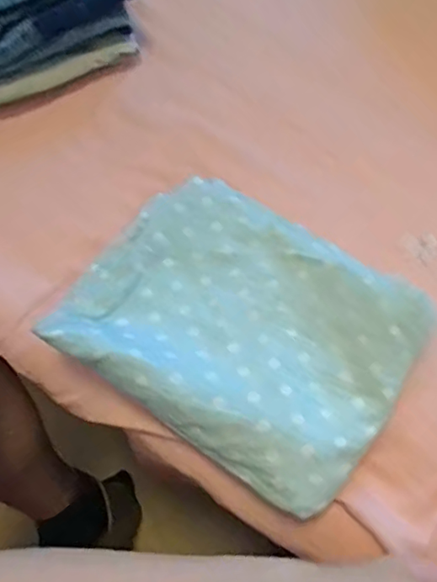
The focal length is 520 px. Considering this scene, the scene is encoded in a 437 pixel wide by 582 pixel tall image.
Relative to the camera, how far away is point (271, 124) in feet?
1.745

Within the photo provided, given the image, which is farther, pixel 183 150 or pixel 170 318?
pixel 183 150

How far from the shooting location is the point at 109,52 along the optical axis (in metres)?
0.535

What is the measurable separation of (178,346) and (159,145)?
23.1cm

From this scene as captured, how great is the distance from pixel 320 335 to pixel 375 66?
0.310m

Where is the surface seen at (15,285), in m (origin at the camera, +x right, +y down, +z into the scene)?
(-0.169, -0.008, 0.504)

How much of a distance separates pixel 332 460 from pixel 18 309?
0.953 feet

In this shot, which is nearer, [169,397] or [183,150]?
[169,397]

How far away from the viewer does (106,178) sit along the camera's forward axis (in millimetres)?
535

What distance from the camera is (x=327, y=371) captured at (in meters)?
0.392

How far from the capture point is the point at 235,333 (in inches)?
16.49

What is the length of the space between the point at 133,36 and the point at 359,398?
0.414 meters

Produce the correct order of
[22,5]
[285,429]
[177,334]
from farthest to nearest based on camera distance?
[22,5] > [177,334] > [285,429]

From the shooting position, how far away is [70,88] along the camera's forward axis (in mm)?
544

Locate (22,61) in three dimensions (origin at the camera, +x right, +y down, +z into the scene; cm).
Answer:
(-17.5, -21.6, 51.5)

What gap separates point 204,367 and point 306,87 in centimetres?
31.7

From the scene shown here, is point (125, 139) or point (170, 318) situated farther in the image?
point (125, 139)

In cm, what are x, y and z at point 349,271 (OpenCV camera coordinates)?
(10.7, -1.7, 40.7)

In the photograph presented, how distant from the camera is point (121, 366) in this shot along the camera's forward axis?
1.302 ft

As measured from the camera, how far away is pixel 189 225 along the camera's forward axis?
0.455 metres

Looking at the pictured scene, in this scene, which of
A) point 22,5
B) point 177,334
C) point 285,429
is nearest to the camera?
point 285,429

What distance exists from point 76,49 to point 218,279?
277 millimetres

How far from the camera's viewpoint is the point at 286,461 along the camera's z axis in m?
0.372
